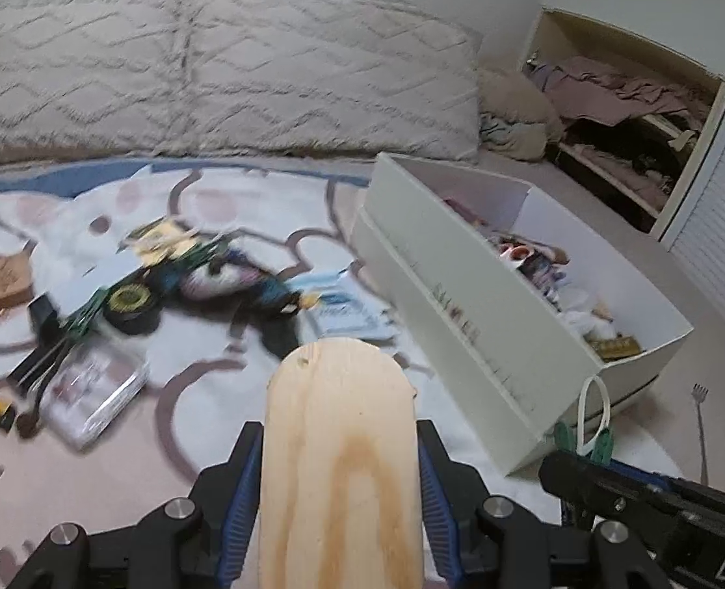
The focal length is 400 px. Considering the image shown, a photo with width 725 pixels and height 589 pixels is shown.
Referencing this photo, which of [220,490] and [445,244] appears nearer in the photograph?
[220,490]

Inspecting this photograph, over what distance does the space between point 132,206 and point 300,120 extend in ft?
1.273

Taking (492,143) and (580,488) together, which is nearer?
(580,488)

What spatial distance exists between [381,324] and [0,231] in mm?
410

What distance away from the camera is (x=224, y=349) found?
26.7 centimetres

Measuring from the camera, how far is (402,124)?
763 mm

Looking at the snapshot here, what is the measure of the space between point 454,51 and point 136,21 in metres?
0.684

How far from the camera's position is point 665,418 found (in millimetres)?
379

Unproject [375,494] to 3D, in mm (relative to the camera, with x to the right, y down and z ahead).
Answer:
(4, 49, 90)

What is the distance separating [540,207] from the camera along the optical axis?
513 millimetres

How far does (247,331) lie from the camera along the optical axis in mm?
289

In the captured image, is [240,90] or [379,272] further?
[240,90]

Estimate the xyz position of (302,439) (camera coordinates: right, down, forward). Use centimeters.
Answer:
(-1.6, 3.8, 9.9)

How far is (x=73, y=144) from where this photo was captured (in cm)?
45.7

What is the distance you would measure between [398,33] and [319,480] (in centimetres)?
90.4

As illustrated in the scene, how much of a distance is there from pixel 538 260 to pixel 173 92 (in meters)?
0.618

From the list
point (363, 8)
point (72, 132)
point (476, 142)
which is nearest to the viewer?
point (72, 132)

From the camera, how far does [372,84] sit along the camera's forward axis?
72.4cm

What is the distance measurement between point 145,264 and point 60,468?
175 millimetres

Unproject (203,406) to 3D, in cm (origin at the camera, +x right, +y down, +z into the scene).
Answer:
(-10.0, 6.9, 22.9)

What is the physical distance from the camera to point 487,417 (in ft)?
0.908

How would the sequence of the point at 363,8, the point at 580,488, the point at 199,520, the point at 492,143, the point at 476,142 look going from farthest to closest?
the point at 492,143 > the point at 476,142 > the point at 363,8 > the point at 580,488 > the point at 199,520

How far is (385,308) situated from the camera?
1.233 ft
